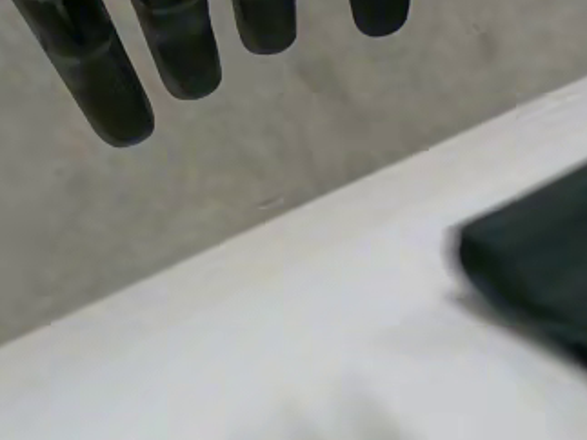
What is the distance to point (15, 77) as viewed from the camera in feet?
1.93

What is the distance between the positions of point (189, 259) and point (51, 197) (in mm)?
117

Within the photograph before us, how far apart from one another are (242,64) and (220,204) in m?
0.12

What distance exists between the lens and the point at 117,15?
600 millimetres

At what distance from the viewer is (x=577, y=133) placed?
0.59 meters

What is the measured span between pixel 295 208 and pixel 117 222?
0.492 feet

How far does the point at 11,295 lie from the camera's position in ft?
1.97

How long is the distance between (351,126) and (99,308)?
0.27 metres

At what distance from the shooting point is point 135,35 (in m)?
0.60

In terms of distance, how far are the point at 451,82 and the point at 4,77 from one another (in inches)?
14.75

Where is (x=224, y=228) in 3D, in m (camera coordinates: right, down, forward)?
(-0.058, 0.008, 0.636)

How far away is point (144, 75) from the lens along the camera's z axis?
24.01 inches

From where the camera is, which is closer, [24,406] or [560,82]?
[24,406]

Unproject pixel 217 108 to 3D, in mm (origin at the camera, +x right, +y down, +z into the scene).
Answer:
(-61, -92, 628)

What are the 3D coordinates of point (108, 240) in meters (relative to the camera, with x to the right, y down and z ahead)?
(-0.149, 0.019, 0.614)

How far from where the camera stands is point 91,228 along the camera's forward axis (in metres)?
0.61

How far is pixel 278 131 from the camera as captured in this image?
64.1 centimetres

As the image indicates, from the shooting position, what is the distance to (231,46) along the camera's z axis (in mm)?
623

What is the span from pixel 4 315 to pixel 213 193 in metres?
0.19
